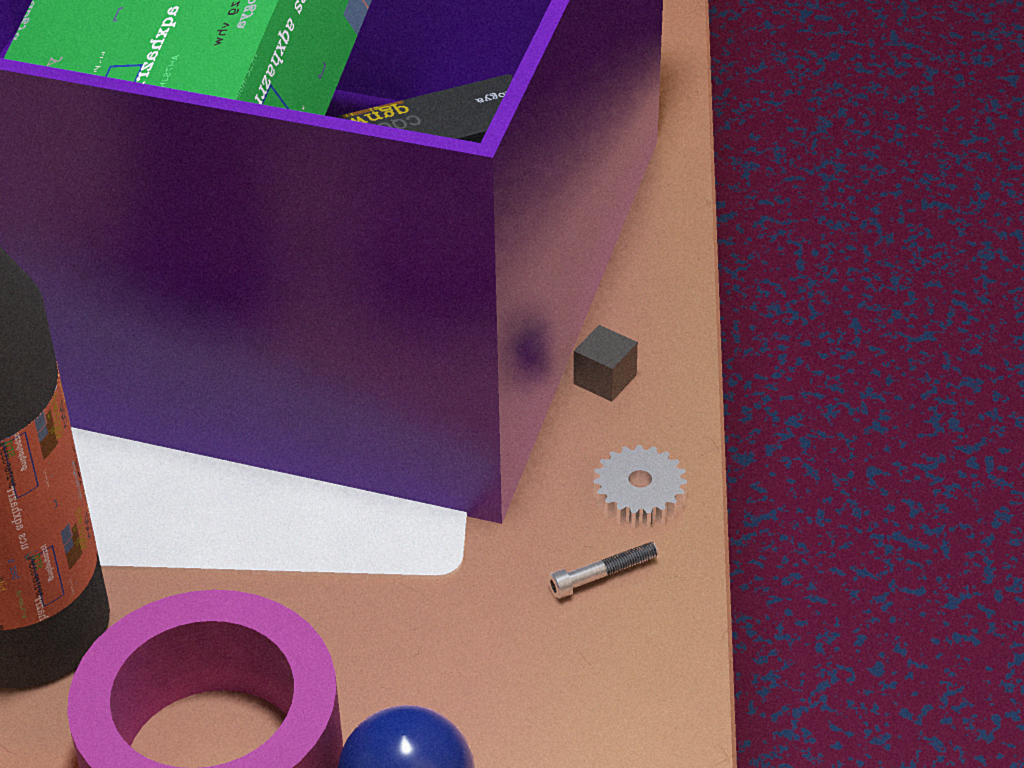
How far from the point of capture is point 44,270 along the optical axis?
1.023m

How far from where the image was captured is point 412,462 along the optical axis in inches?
40.92

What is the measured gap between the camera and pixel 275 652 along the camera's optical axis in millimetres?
945

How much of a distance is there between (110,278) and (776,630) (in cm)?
107.3

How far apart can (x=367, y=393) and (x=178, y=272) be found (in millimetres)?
101

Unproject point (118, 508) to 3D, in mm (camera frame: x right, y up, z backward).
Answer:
(-186, -59, -1057)

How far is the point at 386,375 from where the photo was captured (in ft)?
3.293

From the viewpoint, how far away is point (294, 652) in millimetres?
936

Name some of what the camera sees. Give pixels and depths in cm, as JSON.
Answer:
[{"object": "block", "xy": [605, 363], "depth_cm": 109.4}]

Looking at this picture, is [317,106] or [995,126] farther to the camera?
[995,126]

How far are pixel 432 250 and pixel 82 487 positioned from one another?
0.593ft

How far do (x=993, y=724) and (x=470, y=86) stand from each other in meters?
0.974

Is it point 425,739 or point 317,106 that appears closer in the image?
point 425,739

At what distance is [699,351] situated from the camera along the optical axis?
1133 mm

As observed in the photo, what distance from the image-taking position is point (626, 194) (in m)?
1.195

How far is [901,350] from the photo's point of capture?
2218 millimetres

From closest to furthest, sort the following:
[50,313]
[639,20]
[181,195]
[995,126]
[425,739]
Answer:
[425,739] < [181,195] < [50,313] < [639,20] < [995,126]

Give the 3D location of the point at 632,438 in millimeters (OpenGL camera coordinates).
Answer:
(59, -27, -1090)
